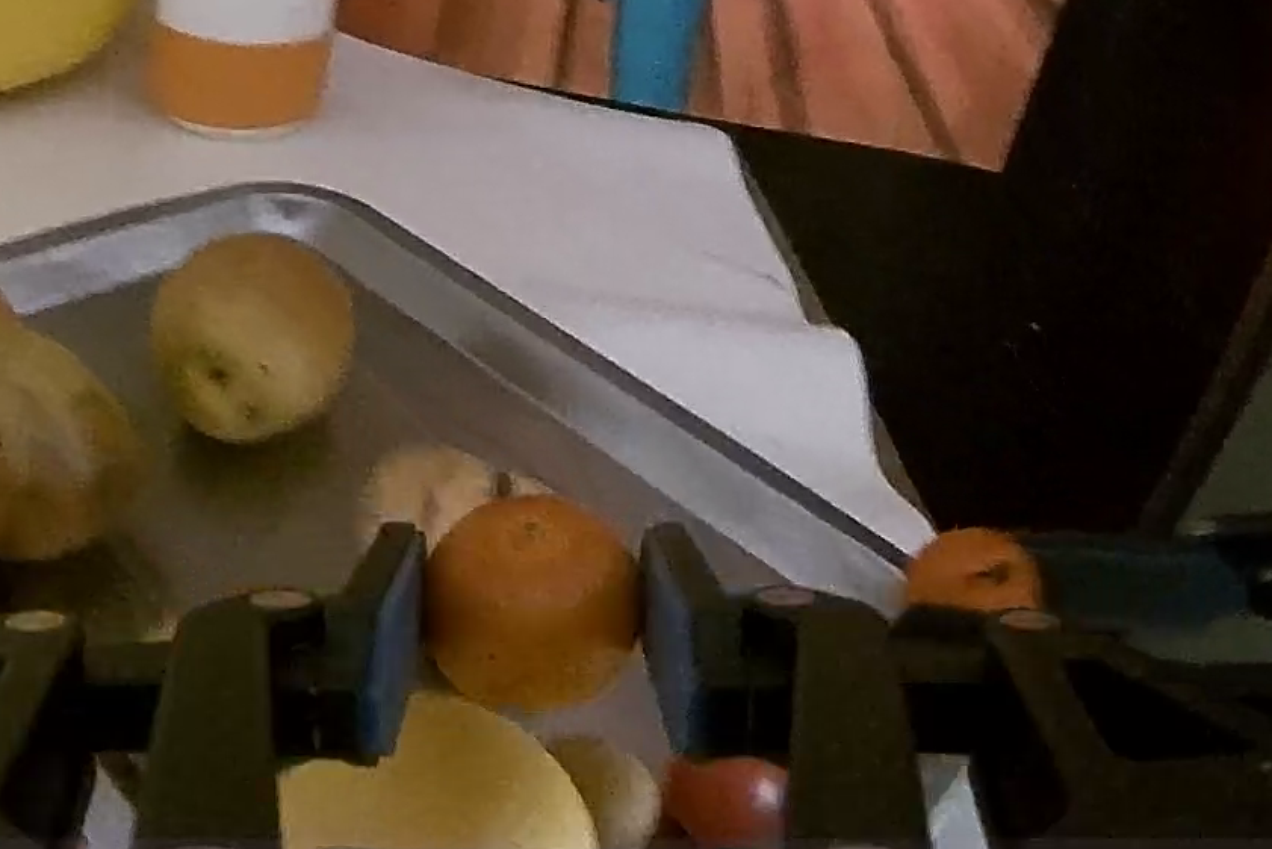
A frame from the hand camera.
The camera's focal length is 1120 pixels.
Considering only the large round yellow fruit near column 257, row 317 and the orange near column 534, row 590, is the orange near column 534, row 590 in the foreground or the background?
the foreground
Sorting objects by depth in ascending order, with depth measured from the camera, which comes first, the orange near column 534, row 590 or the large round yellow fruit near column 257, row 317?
the orange
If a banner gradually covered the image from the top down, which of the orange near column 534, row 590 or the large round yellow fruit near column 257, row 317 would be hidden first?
the large round yellow fruit
